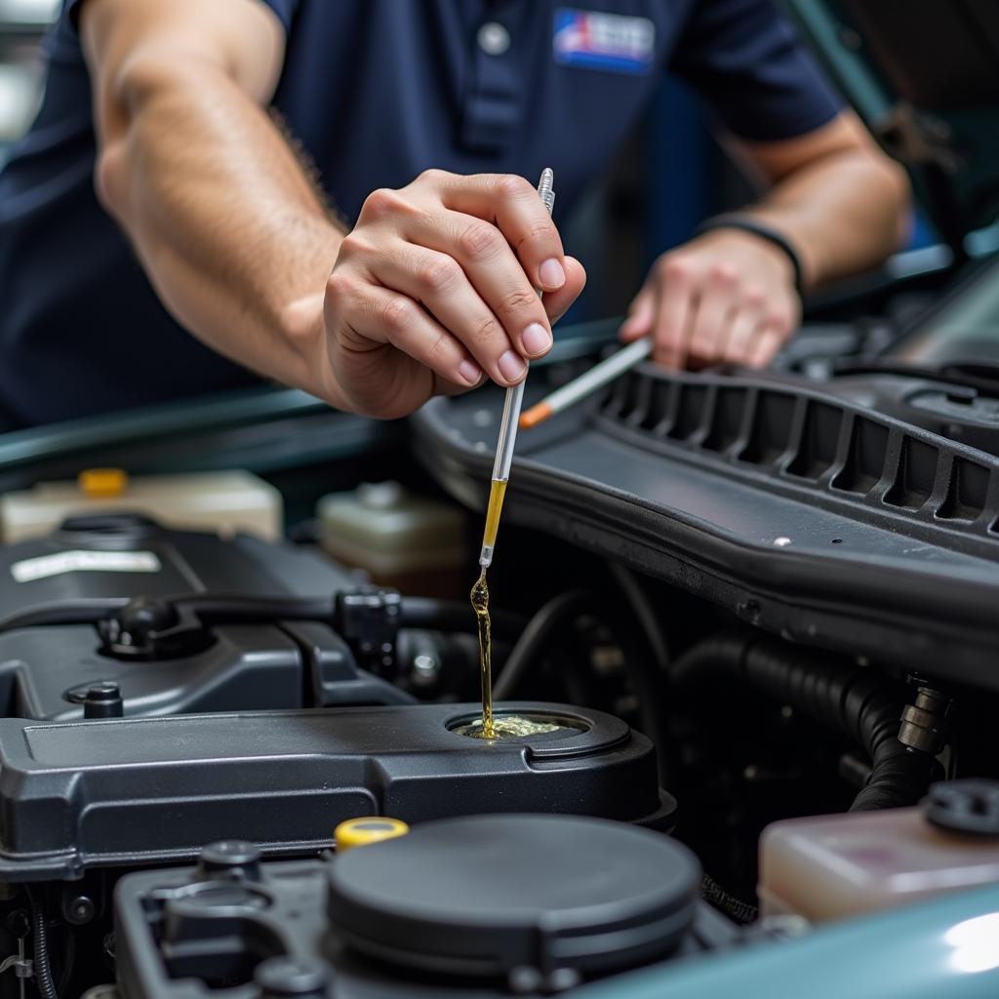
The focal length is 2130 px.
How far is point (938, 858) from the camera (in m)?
0.711
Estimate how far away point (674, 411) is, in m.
1.134
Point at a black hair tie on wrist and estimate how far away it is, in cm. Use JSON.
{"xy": [762, 235], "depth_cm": 153.9}
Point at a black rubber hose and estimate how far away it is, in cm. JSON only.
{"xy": [823, 703], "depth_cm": 92.1}
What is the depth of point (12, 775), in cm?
81.7
